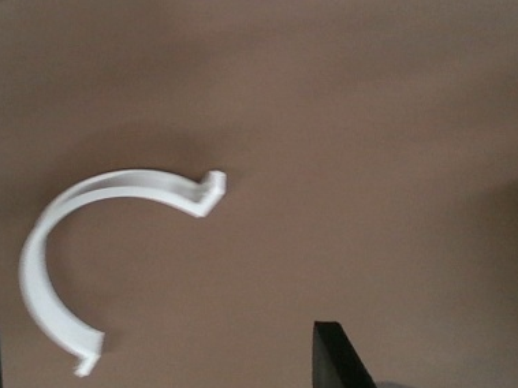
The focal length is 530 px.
1. Follow the gripper's pointing line: does it get within 2 cm of the white curved strip? True or false?
True
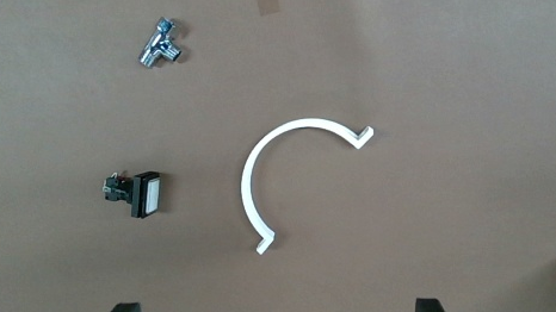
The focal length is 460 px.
2. Follow the gripper's pointing line: does it get within 4.8 cm of the white curved strip? True or false?
False
